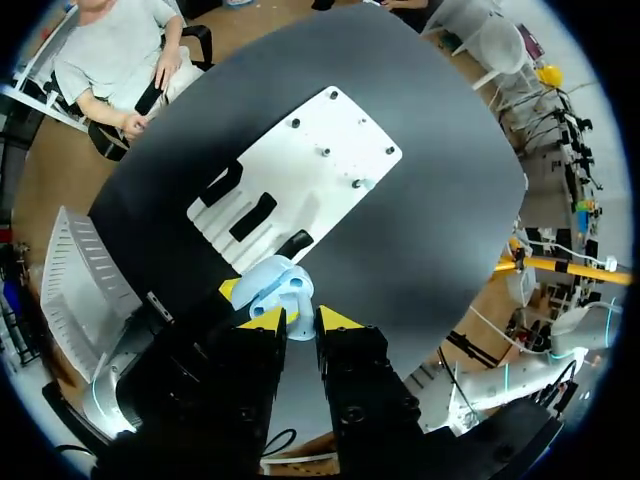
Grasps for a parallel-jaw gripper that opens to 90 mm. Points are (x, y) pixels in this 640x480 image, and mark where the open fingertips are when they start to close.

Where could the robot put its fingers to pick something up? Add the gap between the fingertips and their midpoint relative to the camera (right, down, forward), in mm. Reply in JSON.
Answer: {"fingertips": [[360, 196], [363, 174]], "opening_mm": 33, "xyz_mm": [73, -66, 280]}

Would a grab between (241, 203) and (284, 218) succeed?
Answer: No

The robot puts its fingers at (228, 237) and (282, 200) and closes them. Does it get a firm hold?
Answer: Yes

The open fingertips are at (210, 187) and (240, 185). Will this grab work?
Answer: No

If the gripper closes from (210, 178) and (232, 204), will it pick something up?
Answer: Yes

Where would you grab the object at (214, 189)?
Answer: [[215, 175], [235, 197]]

